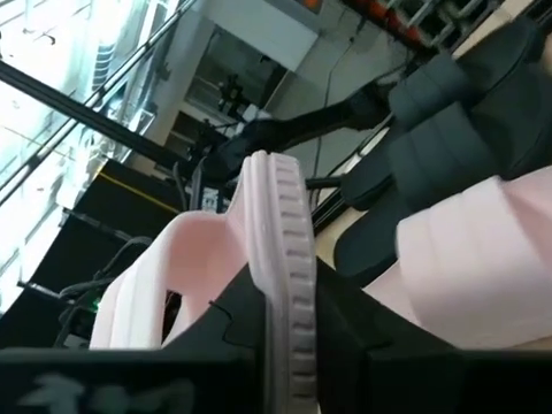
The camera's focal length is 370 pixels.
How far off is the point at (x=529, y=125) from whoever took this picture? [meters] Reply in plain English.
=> That's 0.28 m.
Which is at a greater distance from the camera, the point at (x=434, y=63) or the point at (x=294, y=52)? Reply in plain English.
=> The point at (x=294, y=52), it's more distant.
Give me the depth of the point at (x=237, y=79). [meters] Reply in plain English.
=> Roughly 4.90 m from the viewpoint.
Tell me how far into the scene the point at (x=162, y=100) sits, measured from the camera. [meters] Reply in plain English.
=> It's about 4.75 m away.
